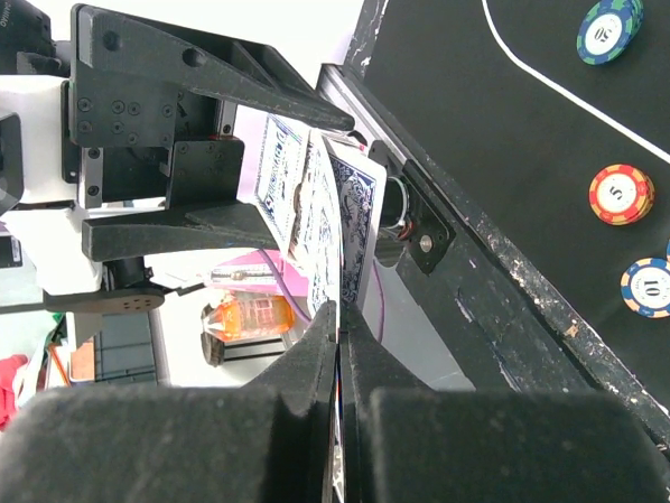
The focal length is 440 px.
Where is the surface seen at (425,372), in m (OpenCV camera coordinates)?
(0.112, 0.150, 0.542)

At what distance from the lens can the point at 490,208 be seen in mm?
431

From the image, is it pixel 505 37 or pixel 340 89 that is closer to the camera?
pixel 505 37

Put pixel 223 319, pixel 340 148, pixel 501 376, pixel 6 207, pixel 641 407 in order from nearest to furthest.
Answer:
1. pixel 340 148
2. pixel 6 207
3. pixel 641 407
4. pixel 501 376
5. pixel 223 319

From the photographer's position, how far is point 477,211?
17.75 inches

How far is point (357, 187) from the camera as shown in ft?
0.51

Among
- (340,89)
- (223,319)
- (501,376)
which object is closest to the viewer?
(501,376)

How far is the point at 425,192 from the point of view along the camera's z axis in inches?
20.59

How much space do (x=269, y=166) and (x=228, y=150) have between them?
2.9cm

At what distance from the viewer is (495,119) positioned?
41.6 centimetres

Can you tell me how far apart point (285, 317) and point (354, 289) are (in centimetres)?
78.7

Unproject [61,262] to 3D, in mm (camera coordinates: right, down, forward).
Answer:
(-268, 11, 432)

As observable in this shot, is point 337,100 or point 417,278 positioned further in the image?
point 337,100

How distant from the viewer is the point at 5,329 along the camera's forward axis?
2455 mm

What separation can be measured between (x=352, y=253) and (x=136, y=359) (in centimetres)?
252.8

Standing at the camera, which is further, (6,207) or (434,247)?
(434,247)

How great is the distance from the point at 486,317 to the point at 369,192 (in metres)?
0.34

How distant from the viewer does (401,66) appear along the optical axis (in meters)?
0.55

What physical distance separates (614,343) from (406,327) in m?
0.28

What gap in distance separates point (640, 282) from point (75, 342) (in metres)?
0.97

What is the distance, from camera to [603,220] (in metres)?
0.31

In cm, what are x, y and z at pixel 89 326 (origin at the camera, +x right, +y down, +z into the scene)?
(-53.3, 16.3, 95.6)

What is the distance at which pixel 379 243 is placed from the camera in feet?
1.99
